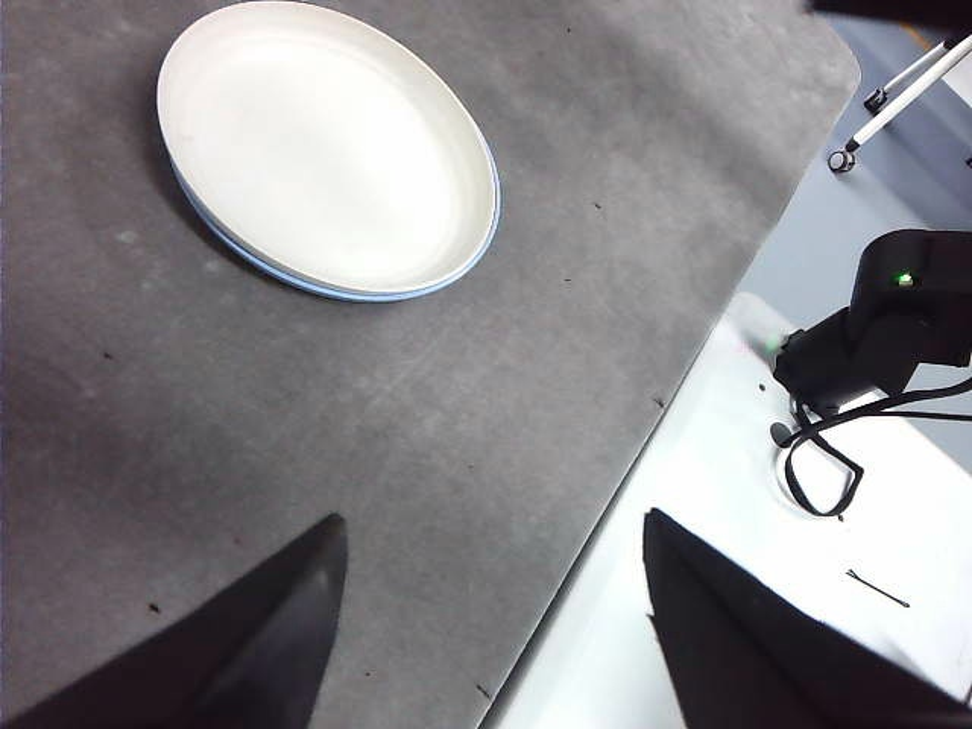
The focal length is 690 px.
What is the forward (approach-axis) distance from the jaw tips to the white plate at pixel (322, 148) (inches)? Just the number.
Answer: 13.8
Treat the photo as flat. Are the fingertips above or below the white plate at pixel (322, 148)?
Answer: below
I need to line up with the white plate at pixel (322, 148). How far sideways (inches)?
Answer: left by 4.4
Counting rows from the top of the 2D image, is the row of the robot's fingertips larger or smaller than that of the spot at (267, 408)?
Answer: larger
